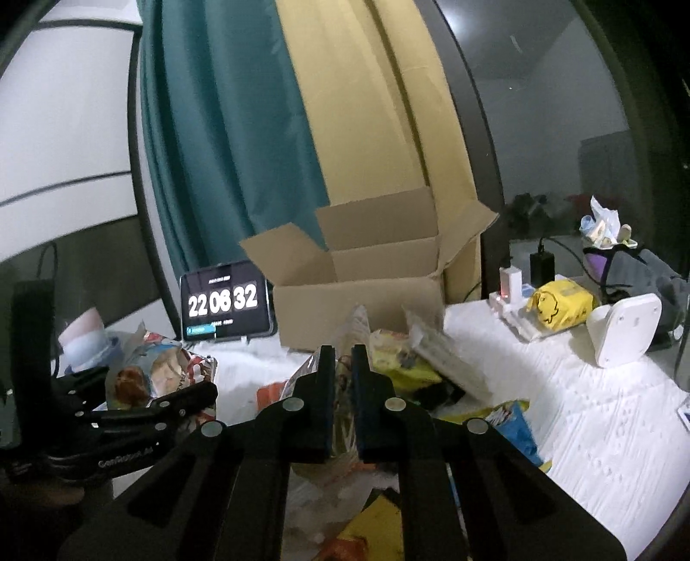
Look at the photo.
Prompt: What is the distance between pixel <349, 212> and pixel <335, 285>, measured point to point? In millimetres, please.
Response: 243

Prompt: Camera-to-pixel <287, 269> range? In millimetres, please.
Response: 501

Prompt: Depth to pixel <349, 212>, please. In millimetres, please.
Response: 571

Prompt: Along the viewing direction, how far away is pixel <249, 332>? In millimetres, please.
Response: 553

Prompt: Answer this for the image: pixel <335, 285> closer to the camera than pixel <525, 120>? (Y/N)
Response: Y

